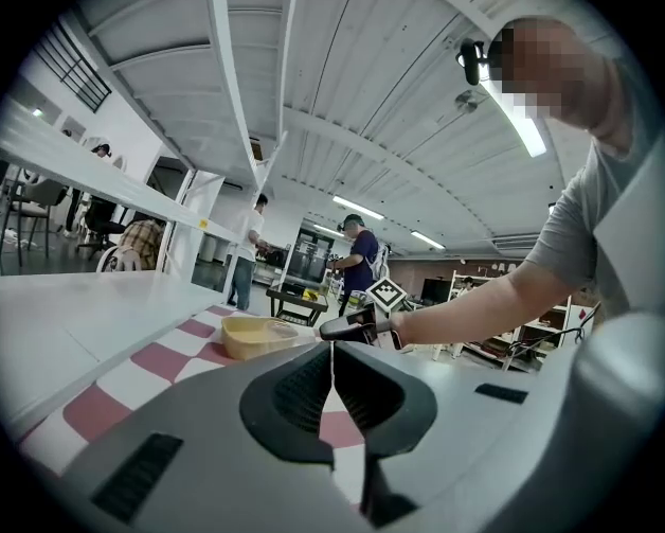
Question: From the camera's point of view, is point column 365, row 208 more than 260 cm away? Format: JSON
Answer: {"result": true}

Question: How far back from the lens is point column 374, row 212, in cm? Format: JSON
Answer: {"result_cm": 333.8}

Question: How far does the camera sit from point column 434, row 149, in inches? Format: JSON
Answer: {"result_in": 65.6}

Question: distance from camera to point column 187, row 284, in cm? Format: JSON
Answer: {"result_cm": 89.4}

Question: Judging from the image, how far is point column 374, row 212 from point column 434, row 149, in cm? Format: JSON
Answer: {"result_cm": 178.0}

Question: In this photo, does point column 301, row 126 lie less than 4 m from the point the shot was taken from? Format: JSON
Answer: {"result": true}

